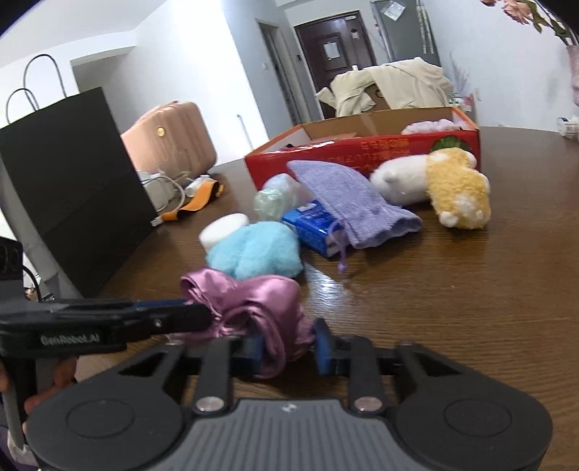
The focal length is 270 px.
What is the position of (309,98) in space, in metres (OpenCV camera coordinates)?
(0.289, -2.667, 3.814)

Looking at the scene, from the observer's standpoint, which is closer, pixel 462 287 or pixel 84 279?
pixel 462 287

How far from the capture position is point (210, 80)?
2.369 meters

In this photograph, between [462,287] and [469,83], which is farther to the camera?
[469,83]

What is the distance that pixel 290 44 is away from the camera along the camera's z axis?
10.663ft

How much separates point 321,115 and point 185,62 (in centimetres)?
262.9

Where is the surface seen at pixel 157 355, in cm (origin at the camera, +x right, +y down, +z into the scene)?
(-4.7, 3.3, 8.2)

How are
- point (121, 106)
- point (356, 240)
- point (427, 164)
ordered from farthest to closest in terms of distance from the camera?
1. point (121, 106)
2. point (427, 164)
3. point (356, 240)

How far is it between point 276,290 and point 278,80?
3726 mm

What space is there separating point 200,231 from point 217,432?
0.373 m

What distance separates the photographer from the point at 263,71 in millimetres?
2575

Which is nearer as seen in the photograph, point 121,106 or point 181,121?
point 181,121

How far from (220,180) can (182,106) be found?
0.252 meters

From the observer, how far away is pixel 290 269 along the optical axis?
21.8 cm

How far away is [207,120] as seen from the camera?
2712 mm

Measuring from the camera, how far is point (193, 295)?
181 millimetres

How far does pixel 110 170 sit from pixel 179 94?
3.001 meters

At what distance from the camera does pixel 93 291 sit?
0.337 metres

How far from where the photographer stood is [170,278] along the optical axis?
0.301 m

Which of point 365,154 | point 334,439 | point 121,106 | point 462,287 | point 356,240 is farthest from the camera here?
point 121,106

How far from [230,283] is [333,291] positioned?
7.8 centimetres

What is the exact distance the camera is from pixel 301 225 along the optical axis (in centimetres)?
24.9

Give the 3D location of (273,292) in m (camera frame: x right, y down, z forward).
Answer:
(-0.009, 0.015, 0.131)
